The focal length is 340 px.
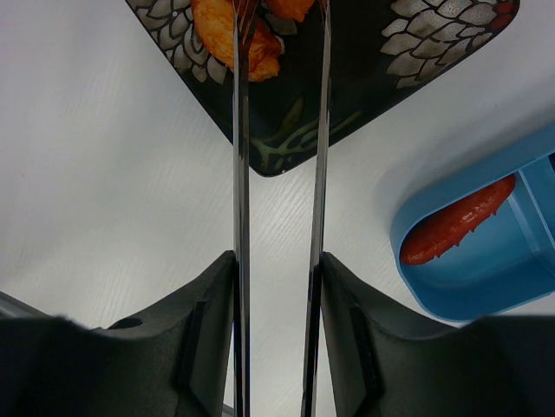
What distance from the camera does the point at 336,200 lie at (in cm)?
27.6

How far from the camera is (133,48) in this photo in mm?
248

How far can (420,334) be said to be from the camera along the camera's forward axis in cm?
6.1

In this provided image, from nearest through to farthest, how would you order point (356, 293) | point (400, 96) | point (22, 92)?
point (356, 293) < point (400, 96) < point (22, 92)

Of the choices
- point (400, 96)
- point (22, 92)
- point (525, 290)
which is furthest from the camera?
point (22, 92)

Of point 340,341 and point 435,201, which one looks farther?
point 435,201

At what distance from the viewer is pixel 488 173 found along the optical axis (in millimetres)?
222

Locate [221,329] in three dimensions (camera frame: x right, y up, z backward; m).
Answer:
(-0.019, -0.038, -0.109)

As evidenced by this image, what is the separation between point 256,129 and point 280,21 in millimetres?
72

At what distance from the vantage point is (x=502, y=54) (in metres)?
0.22

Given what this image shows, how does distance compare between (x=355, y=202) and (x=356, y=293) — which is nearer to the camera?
(x=356, y=293)

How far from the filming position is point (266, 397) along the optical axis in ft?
1.25

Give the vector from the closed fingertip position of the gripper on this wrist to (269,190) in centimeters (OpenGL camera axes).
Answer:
(-0.8, 3.7, -13.0)

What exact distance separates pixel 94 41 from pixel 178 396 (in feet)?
0.89

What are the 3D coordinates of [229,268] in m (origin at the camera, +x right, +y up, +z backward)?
(-0.019, -0.021, -0.125)

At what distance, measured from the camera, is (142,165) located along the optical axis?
0.935 feet

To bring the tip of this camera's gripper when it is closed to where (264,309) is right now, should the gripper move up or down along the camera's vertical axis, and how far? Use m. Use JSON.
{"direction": "down", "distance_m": 0.075}

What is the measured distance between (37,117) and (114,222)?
0.11m

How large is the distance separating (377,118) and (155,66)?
168 millimetres

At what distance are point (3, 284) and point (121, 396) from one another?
0.42 m

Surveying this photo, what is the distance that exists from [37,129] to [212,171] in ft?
0.50

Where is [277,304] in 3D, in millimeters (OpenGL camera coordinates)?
(-3, -88, -326)

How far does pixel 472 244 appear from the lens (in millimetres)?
272

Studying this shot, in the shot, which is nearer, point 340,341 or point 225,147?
point 340,341

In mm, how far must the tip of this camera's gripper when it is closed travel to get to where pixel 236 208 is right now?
142

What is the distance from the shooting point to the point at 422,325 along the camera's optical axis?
2.67 inches

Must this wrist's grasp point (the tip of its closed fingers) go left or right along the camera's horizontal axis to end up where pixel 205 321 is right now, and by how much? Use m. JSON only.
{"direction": "left", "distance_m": 0.017}
